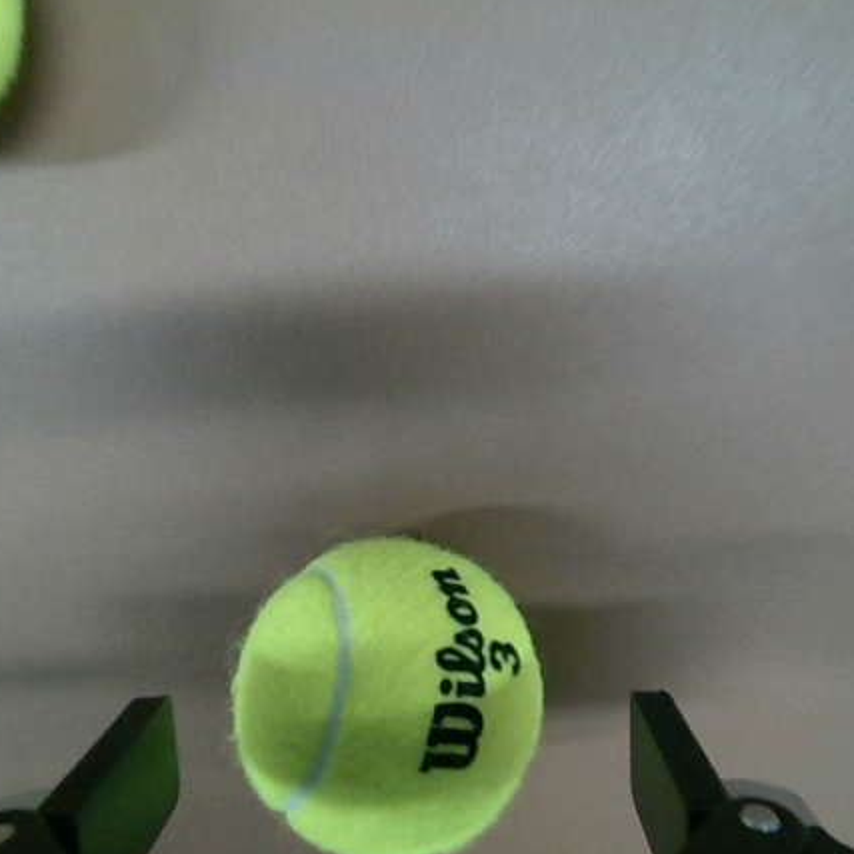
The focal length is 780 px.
Tell me how wide the tennis ball at (391,685) is.
A) 24 cm
B) 6 cm
C) 12 cm
D) 46 cm
=> B) 6 cm
Depth to the tennis ball at (391,685), please.
A) 15 cm
B) 9 cm
=> A) 15 cm
